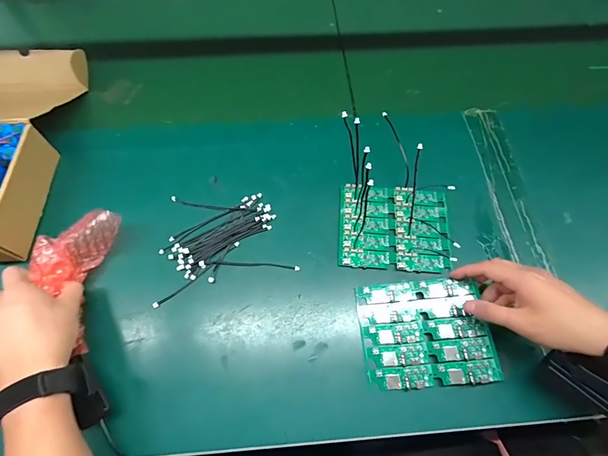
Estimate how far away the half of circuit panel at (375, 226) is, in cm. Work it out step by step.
Endpoints: (359, 184), (359, 267)
Actual span ≈ 11.5 cm
Span in the image = 267 − 184 = 83 px
Focal length ≈ 340 px
Depth = focal length × actual span ÷ span in the image = 340 × 11.5 ÷ 83 = 47.1 cm
